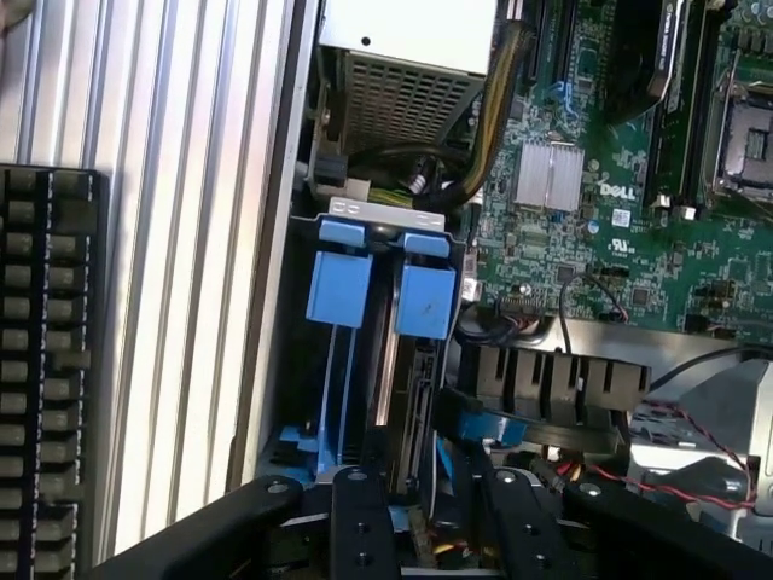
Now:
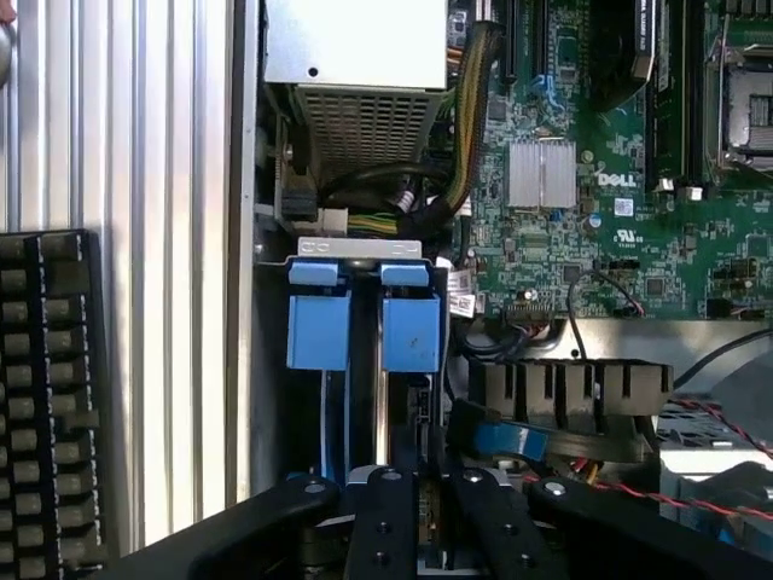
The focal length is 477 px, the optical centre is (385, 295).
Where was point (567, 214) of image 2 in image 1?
[567, 217]
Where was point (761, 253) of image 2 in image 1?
[740, 277]
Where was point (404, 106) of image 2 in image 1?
[443, 87]
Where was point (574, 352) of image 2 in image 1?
[558, 349]
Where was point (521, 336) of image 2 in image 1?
[511, 327]
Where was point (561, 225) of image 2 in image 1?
[561, 227]
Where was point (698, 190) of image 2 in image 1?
[692, 210]
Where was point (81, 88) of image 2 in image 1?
[108, 30]
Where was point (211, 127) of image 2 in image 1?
[235, 87]
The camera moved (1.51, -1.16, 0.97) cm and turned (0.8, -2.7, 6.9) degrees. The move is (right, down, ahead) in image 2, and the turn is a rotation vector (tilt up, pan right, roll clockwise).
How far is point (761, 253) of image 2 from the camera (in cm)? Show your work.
In image 1: (740, 277)
Lens distortion: small
Corrected for the turn = (740, 277) rotated by (-0.8, 2.7, -6.9) degrees = (771, 238)
Disparity in y = 238 - 253 = -15 px
Pixels from centre = 238 - 295 = -57 px
Depth = (focal length * move down - pixels from centre * move ahead) / disparity = (477 * (-1.16) - (-57) * 0.97) / (-15) = (-553.32 - (-55.29)) / (-15) = -498.03 / (-15) = 33.2 cm
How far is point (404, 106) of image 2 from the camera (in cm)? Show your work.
In image 1: (443, 87)
Lens distortion: small
Corrected for the turn = (443, 87) rotated by (-0.8, 2.7, -6.9) degrees = (440, 87)
Disparity in x = 440 - 404 = 36 px
Pixels from centre = 440 - 385 = 55 px
Depth = (focal length * move right - pixels from centre * move ahead) / disparity = (477 * 1.51 - 55 * 0.97) / 36 = (720.27 - 53.35) / 36 = 666.92 / 36 = 18.5 cm
